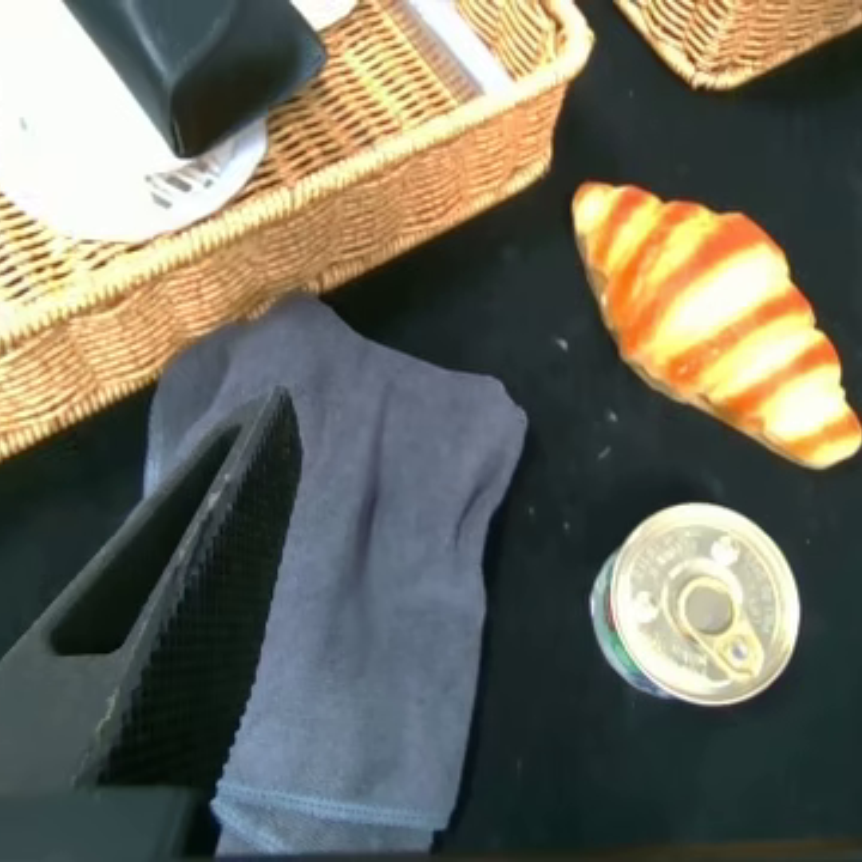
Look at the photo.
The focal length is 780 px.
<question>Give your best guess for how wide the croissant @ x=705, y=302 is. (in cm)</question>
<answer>7.3 cm</answer>
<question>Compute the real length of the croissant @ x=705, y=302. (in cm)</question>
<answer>12.5 cm</answer>
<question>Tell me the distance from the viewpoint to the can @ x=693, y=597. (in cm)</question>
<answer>25.9 cm</answer>
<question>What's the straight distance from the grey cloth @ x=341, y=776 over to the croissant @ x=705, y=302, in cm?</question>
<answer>20.9 cm</answer>
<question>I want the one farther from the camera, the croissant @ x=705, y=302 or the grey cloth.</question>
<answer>the croissant</answer>
